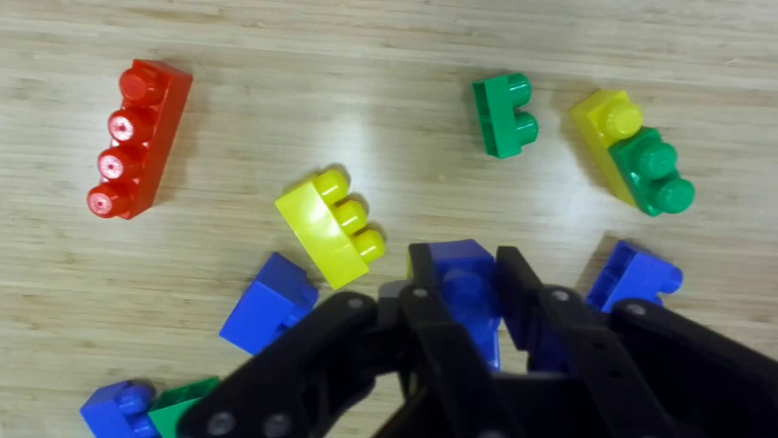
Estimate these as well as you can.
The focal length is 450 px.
1. To push the blue block seen at x=279, y=298 away from the small green brick seen at x=644, y=156, which side of the blue block seen at x=279, y=298 does my hand go on, right or left, from the camera's view?
A. right
B. left
A.
2. In pixel coordinates where y counts downward from the top row, which of the blue block seen at x=279, y=298 or the yellow brick seen at x=325, y=219 has the larger y value?
A. the yellow brick
B. the blue block
B.
3. To line the small green brick seen at x=644, y=156 up vertically with the blue block seen at x=279, y=298 in the picture, must the small green brick seen at x=644, y=156 slide to the right?
A. no
B. yes
A.
4. If the photo were read like a map with north at the top, which of the blue block seen at x=279, y=298 or the small green brick seen at x=644, y=156 would be further south?
A. the small green brick
B. the blue block
B.
